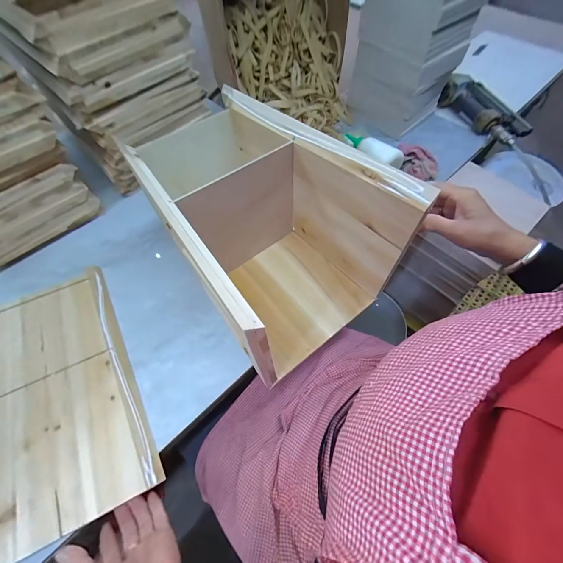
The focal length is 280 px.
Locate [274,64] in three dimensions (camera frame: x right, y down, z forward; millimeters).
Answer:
(-17, -548, 697)

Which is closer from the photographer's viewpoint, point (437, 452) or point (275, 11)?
point (437, 452)

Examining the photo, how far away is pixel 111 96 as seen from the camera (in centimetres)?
45.2

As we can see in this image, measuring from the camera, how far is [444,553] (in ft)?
0.400

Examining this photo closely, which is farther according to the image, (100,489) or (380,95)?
(380,95)

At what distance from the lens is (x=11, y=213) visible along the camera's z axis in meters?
0.468

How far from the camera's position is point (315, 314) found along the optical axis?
460mm

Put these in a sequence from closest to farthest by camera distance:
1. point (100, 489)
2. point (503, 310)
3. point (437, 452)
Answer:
1. point (437, 452)
2. point (503, 310)
3. point (100, 489)

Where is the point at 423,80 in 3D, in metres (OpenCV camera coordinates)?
(0.305, -0.431, 0.591)

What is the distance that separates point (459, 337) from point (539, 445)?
9.4cm

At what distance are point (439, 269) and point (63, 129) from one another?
97.5cm

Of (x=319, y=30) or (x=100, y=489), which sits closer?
(x=100, y=489)

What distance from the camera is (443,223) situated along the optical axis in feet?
1.216

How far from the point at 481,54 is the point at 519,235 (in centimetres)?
98.0

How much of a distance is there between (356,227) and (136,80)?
44.4 cm

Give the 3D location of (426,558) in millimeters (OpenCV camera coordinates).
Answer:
(66, 126, 126)

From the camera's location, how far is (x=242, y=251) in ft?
1.592

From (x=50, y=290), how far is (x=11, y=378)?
0.145 m

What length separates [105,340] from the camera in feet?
1.420

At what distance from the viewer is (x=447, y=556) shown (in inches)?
4.75

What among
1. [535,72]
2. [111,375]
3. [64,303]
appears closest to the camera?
[111,375]

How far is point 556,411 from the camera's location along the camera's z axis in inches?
5.44

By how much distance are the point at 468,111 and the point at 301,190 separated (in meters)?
0.659
